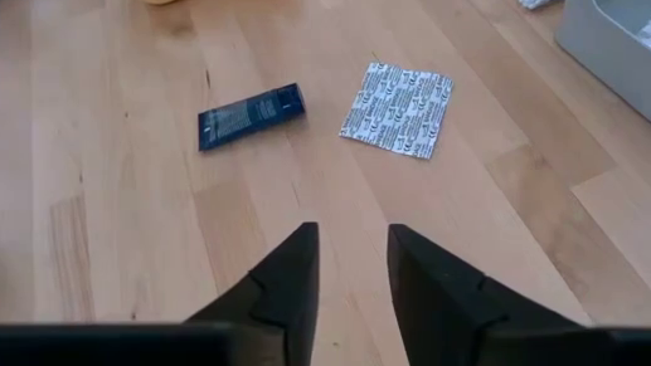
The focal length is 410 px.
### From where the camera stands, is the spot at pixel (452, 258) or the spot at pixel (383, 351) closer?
spot at pixel (452, 258)

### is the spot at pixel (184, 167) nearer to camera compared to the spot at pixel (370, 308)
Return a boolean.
False

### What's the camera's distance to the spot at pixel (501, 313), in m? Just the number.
0.062

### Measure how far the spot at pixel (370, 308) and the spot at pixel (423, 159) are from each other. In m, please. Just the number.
0.131

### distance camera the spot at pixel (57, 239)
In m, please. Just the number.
0.344

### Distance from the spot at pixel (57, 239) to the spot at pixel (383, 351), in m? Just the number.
0.283

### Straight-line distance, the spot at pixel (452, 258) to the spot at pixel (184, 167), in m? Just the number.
0.320

